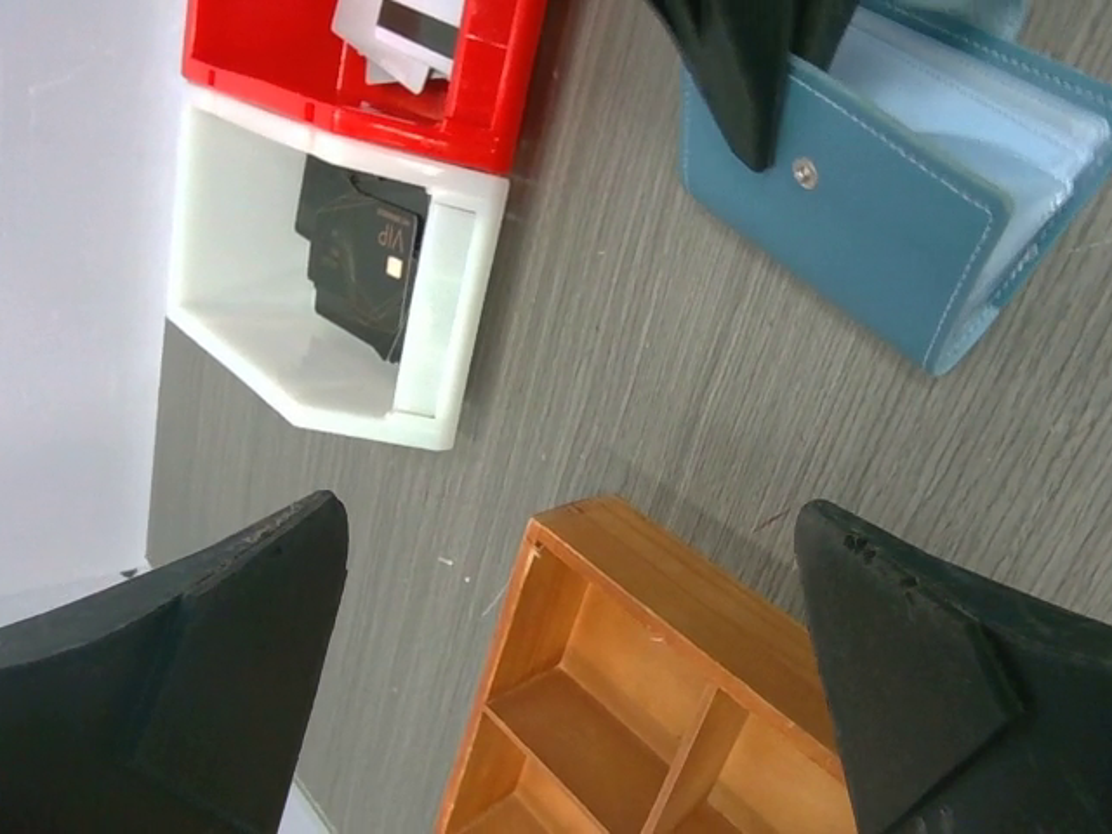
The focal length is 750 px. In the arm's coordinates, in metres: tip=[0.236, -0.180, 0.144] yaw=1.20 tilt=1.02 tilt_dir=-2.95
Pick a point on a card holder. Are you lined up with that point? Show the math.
Card holder: pixel (911, 174)
Going straight down, the gripper lands at: (834, 455)
Error right in the image ~ 0.042 m
Error up in the image ~ 0.072 m
Image right, in the arm's axes = (cos(yaw), sin(yaw)) = (cos(1.20), sin(1.20)) = (0.362, 0.932)
Image up, in the arm's axes = (-sin(yaw), cos(yaw)) = (-0.932, 0.362)
Move = error right * image right + error up * image up = 0.042 * (0.362, 0.932) + 0.072 * (-0.932, 0.362) = (-0.052, 0.065) m
New position = tip + move = (0.236, -0.180) + (-0.052, 0.065) = (0.184, -0.115) m
Distance to move = sqrt((-0.052)**2 + 0.065**2) = 0.083 m
Lined up (within 0.02 m)? 0.083 >= 0.02, so no
